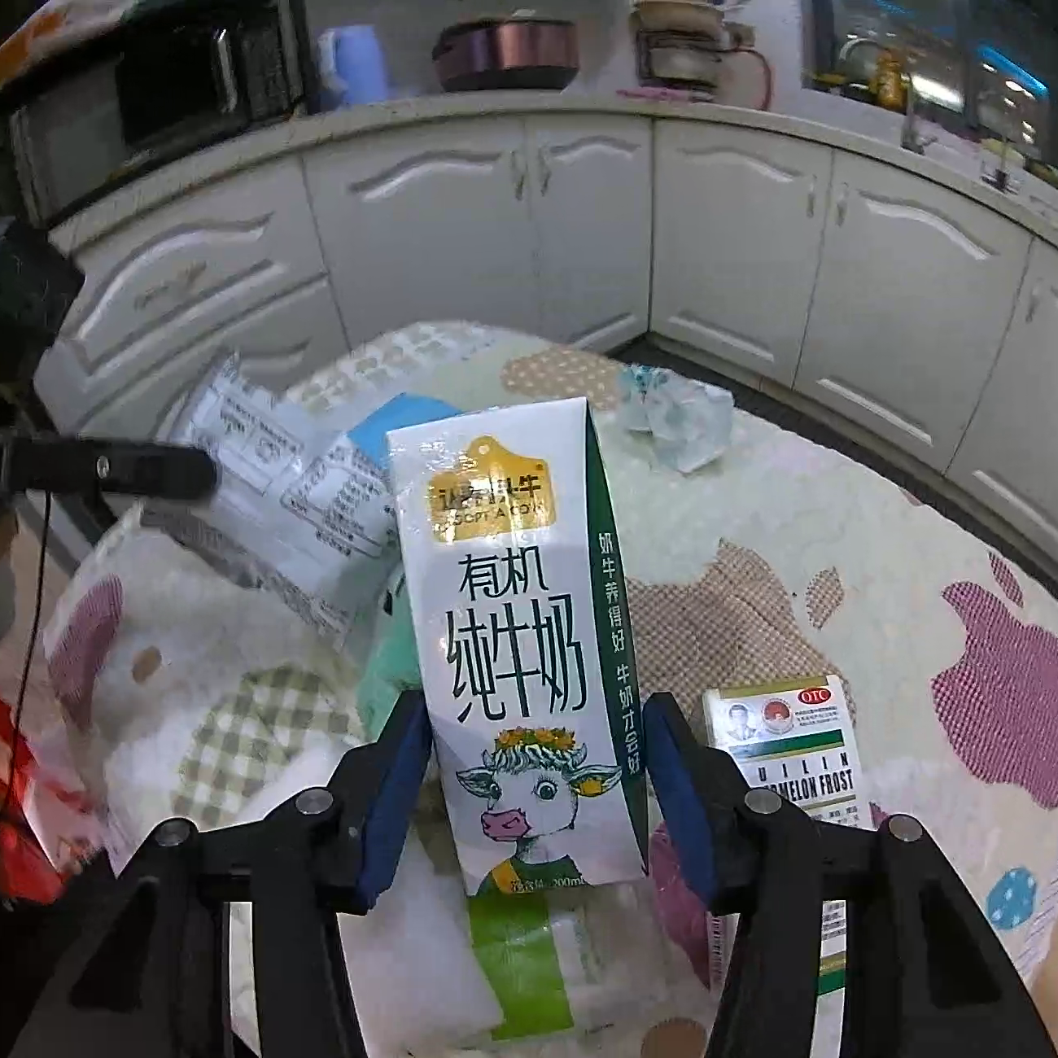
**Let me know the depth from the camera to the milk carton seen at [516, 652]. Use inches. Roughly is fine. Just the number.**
4

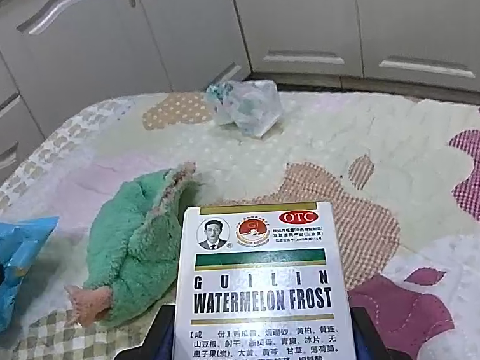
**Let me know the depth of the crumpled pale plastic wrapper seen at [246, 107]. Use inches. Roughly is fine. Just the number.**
13

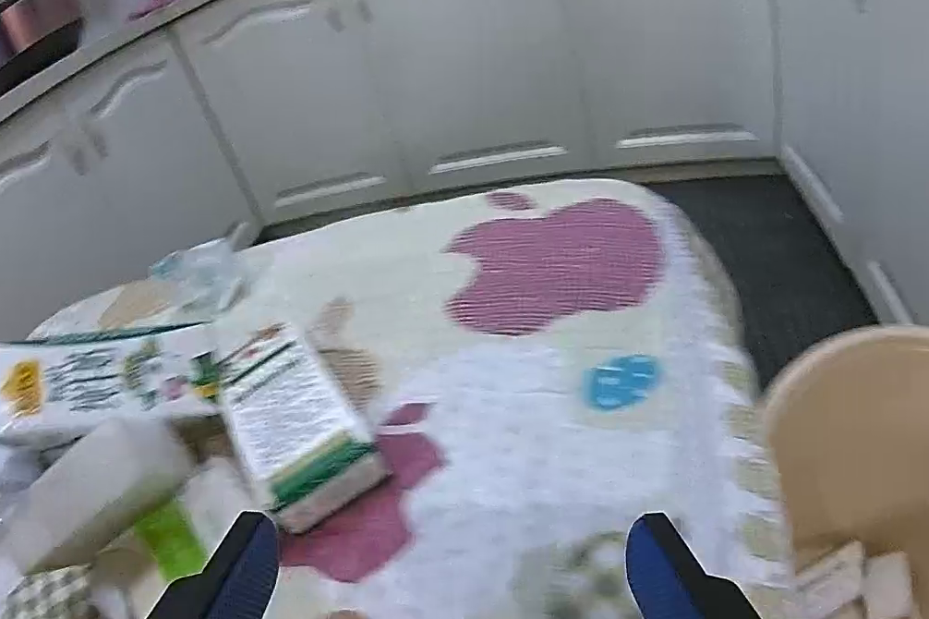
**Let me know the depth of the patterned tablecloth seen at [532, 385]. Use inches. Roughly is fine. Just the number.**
10

